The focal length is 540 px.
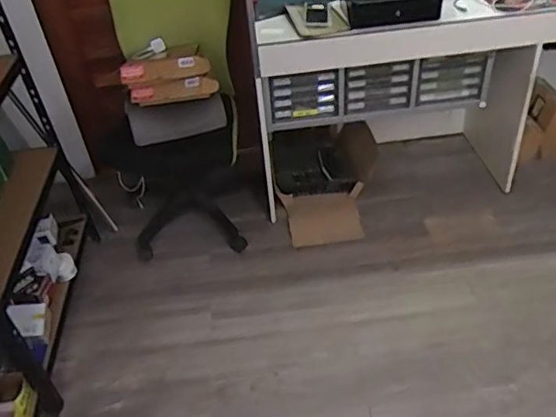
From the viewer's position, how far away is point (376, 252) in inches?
76.68

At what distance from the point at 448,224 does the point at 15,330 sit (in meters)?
1.537

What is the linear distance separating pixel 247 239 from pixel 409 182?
0.705 meters

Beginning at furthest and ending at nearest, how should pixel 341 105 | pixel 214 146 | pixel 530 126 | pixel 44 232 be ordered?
pixel 530 126 > pixel 341 105 > pixel 214 146 > pixel 44 232

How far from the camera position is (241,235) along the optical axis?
6.486 feet

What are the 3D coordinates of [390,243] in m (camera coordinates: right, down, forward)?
(0.412, 0.129, 1.966)

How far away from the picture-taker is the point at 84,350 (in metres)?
1.653

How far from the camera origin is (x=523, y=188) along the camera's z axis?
2.190m

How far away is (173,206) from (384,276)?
82.0 cm

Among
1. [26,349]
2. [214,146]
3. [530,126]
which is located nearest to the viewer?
[26,349]

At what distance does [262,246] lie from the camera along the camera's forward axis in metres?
1.993

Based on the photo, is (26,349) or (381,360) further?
(381,360)

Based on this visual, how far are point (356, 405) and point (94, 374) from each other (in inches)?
30.44

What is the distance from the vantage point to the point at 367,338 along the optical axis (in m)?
1.695

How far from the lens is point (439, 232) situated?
208.8 centimetres

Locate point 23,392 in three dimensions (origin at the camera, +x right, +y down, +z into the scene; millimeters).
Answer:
(-637, 461, 1359)

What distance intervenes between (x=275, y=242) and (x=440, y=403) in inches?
31.65

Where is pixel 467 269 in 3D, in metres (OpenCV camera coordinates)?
(0.656, 0.211, 1.858)

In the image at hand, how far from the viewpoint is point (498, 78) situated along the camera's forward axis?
1.946 metres

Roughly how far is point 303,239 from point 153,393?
0.772 metres

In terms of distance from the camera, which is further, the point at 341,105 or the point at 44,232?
the point at 341,105

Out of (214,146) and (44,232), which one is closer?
(44,232)

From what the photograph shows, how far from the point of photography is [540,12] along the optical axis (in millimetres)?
1706
